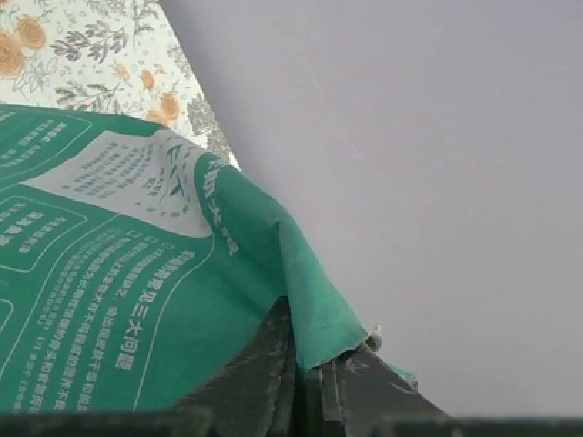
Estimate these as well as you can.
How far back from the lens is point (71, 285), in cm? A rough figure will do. 16
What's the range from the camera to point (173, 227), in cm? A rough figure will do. 18
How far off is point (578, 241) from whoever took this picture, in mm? 717
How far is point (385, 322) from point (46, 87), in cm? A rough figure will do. 55
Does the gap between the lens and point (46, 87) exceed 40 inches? no
